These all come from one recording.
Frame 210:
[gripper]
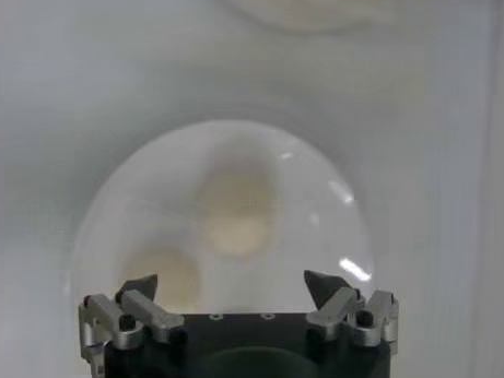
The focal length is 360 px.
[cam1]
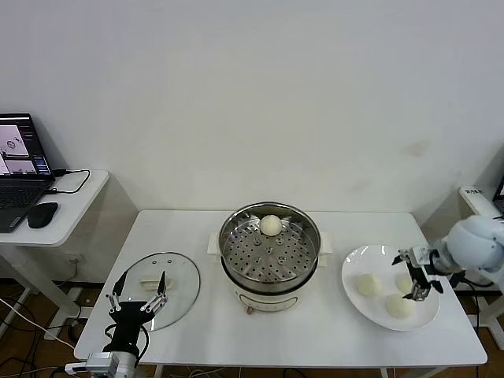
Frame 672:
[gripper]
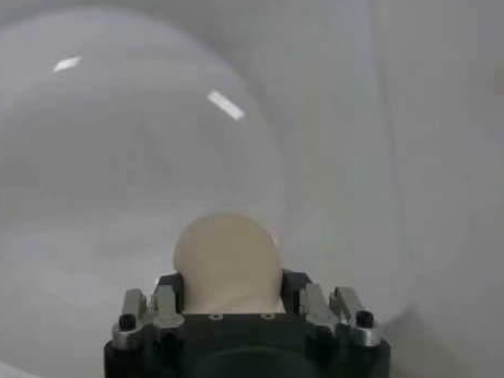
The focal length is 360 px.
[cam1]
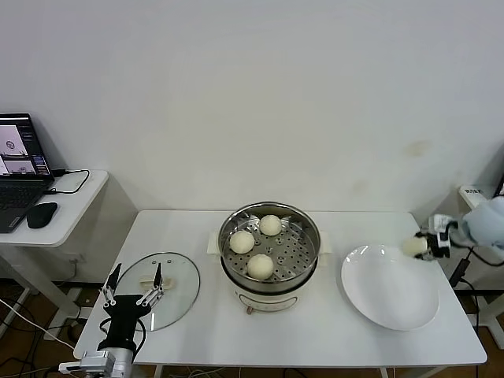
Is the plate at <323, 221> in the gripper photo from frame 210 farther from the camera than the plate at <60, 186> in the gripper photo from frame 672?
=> Yes.
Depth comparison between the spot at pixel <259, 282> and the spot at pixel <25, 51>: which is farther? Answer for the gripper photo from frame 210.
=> The spot at pixel <259, 282>.
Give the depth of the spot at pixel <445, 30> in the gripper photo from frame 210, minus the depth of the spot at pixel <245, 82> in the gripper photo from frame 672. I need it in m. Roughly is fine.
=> 0.12 m.
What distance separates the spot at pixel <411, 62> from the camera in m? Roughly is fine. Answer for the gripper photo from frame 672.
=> 0.46 m.
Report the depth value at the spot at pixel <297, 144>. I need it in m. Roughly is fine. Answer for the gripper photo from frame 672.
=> 0.40 m.
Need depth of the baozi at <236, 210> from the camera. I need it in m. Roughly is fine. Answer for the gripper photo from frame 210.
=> 0.37 m.
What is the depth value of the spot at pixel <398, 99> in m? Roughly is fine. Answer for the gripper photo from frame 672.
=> 0.47 m.
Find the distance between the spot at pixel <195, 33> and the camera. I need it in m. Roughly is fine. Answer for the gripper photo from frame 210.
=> 0.36 m.
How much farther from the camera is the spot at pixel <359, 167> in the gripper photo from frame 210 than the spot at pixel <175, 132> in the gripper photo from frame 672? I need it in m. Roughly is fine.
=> 0.10 m.
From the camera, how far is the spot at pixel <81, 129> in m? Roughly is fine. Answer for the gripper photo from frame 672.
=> 0.29 m.
